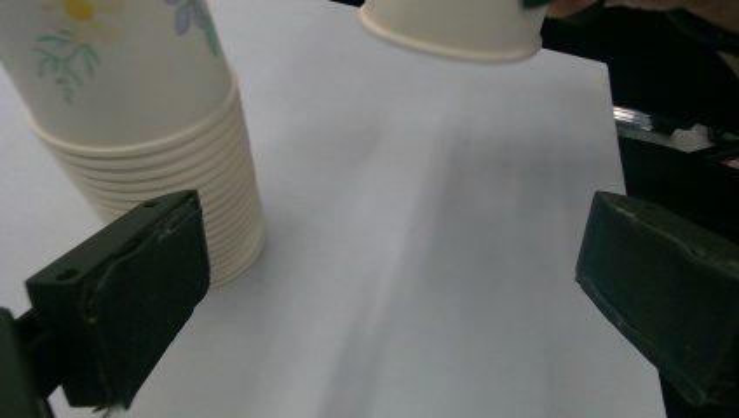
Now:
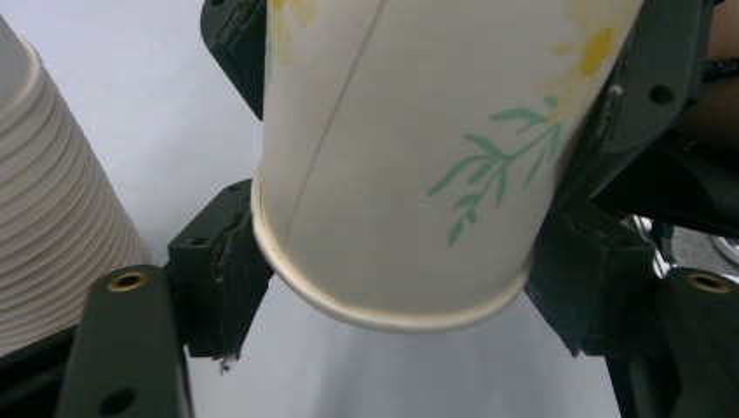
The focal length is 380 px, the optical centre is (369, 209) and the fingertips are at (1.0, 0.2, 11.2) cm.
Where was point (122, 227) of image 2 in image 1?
[248, 214]
